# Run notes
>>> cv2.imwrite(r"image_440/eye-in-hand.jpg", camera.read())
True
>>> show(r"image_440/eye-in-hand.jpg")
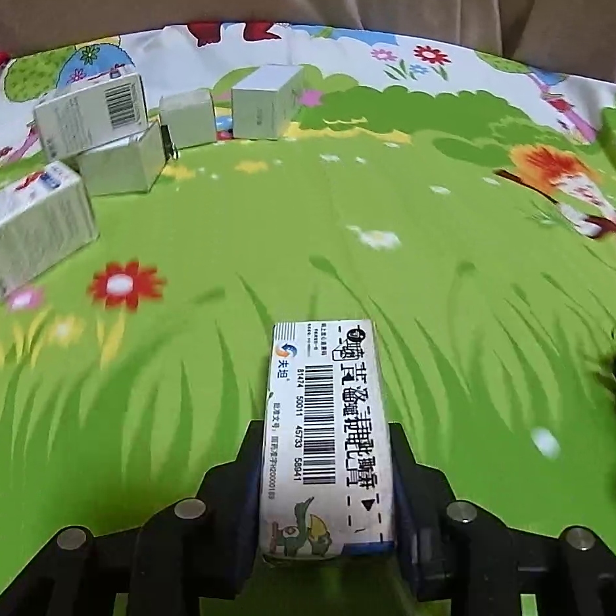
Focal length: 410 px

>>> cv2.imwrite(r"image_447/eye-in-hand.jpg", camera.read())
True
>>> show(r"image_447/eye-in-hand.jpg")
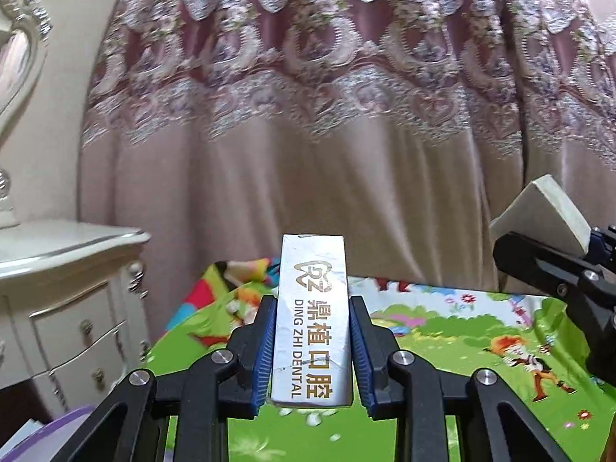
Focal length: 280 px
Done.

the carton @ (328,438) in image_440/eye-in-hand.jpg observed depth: 4 in
